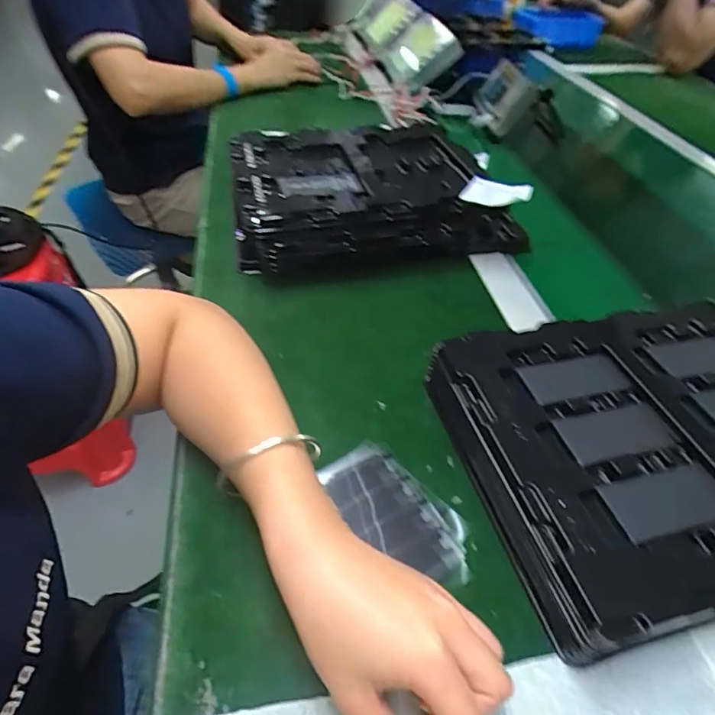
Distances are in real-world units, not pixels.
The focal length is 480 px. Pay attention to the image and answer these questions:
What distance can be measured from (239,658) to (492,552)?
0.536 feet

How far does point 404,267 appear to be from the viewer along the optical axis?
1.649 feet

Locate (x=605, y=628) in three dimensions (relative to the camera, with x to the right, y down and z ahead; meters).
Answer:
(0.122, 0.133, 0.235)

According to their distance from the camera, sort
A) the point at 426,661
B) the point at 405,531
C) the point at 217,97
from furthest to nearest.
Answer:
the point at 217,97, the point at 405,531, the point at 426,661

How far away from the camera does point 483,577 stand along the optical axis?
0.297m

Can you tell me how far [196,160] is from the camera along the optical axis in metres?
0.948

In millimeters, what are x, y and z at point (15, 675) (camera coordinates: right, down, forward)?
(-154, 143, 216)

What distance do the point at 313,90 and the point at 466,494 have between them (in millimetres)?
996

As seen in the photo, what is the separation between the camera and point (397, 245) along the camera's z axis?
48.5 cm

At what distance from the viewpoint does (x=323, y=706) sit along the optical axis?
243 millimetres

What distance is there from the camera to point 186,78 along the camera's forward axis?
29.27 inches

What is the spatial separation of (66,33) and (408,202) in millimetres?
646

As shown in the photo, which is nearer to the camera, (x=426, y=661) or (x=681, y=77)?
(x=426, y=661)

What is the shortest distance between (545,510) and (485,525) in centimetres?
5.6

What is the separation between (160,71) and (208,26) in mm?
489

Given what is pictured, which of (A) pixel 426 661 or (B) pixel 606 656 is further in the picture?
(B) pixel 606 656

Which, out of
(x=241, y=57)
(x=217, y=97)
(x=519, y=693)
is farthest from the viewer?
(x=241, y=57)

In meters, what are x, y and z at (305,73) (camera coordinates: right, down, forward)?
(-0.107, -0.583, 0.984)

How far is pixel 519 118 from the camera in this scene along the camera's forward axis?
2.562ft

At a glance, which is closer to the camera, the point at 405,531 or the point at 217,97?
the point at 405,531

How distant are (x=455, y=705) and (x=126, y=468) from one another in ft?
3.846

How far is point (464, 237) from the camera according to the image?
1.716 ft

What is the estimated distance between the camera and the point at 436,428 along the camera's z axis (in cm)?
37.4
